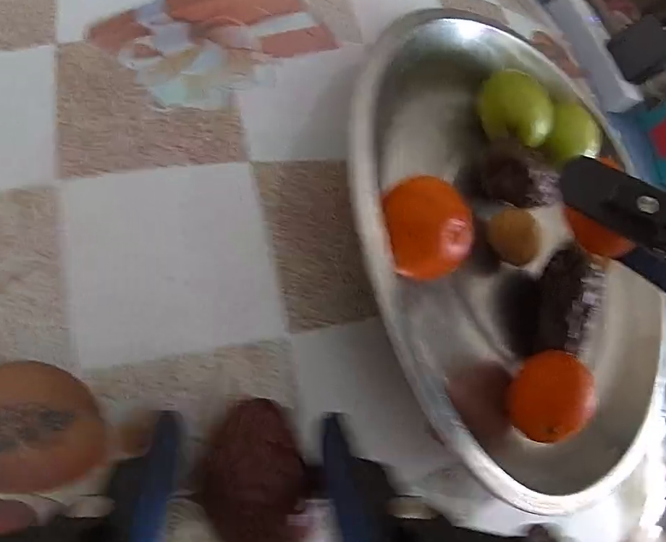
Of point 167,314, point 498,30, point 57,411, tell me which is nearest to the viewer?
point 57,411

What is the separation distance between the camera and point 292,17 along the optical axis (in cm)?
17.2

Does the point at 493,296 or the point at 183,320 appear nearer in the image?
the point at 183,320

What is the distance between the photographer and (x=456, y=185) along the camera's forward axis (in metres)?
0.193

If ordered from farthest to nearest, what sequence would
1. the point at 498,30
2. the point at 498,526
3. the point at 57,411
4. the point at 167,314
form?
the point at 498,30 > the point at 498,526 > the point at 167,314 > the point at 57,411

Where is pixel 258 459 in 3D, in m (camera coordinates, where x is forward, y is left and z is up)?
(0.107, 0.018, -0.049)

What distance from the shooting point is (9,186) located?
11.1 cm

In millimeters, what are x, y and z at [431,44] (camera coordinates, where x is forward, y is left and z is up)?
(179, -48, 100)

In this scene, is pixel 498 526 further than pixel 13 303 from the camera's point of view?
Yes

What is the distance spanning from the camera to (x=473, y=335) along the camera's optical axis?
17.7 cm

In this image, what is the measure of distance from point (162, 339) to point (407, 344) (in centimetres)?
7.1

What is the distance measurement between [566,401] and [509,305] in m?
0.055

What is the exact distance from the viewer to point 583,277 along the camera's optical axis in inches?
6.81

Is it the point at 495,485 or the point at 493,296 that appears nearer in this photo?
the point at 495,485

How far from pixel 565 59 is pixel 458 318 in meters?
0.242

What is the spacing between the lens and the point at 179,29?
0.149 meters

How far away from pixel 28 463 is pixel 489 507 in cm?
17.5

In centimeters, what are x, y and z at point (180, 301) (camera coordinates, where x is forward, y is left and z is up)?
(12.8, 4.6, -0.9)

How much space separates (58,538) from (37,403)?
0.192ft

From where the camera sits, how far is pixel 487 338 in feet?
0.594

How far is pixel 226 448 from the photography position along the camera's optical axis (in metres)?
0.110

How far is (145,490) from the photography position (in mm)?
76

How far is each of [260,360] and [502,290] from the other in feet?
0.384
